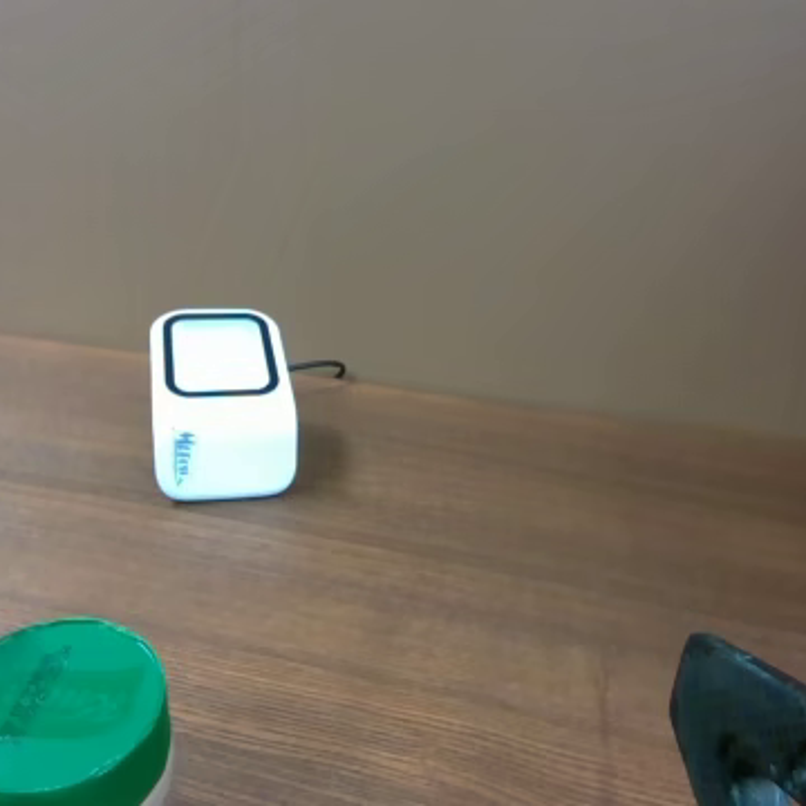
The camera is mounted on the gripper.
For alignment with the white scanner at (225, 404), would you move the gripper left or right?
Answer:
For the white scanner at (225, 404), it's left.
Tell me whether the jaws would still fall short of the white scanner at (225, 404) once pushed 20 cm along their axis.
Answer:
yep
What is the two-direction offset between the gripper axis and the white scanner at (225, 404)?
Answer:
You'd move 6.4 cm left and 11.7 cm down.
